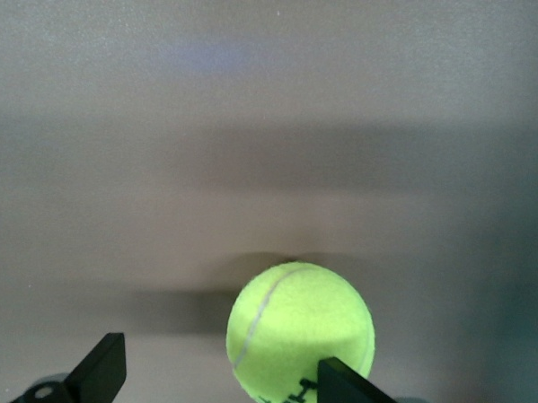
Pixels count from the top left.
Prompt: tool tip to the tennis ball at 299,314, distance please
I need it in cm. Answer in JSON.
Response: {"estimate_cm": 4.3}

